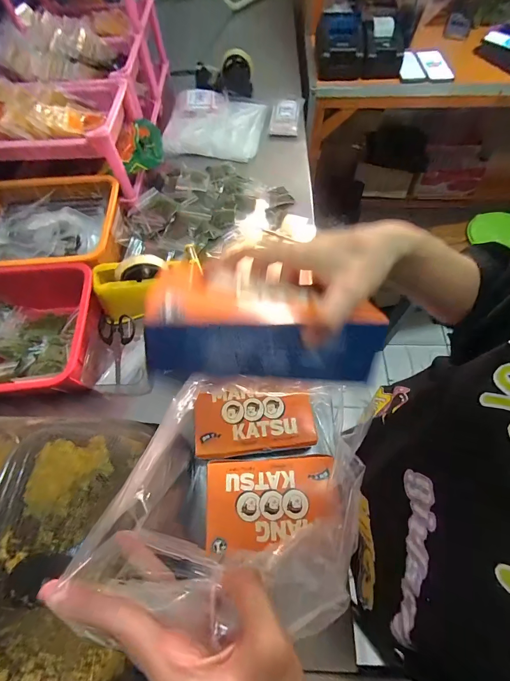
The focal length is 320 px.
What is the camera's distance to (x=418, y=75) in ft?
3.387

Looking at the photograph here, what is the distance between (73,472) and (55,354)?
0.232m

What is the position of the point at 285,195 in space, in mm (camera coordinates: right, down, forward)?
(72, -338, 740)

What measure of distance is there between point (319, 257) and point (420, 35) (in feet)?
5.082

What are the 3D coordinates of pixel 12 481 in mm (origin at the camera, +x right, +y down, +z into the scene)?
(-334, 194, 436)

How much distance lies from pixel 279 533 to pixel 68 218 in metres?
0.689

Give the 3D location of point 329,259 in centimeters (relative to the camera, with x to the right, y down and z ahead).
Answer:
(5.7, -6.2, 24.1)

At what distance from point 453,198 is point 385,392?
1518 mm

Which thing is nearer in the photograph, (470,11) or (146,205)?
(146,205)

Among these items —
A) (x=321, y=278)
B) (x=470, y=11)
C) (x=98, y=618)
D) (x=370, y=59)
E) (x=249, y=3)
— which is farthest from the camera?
(x=249, y=3)

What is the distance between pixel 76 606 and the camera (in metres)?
0.175

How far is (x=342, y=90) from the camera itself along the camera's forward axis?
3.245 feet

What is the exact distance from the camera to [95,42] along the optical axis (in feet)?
2.495

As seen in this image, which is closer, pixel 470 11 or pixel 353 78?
pixel 353 78

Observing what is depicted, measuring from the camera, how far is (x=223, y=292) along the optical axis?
0.255m

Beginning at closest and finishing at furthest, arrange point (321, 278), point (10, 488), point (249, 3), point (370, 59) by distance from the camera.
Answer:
point (321, 278), point (10, 488), point (370, 59), point (249, 3)

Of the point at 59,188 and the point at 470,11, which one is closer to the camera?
the point at 59,188

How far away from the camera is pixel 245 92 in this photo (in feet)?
3.103

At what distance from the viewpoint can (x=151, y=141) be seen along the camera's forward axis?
0.754 m

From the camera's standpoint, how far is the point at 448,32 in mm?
1118

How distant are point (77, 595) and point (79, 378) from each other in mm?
389

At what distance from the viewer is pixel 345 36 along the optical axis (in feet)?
3.197

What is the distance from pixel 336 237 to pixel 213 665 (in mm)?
279
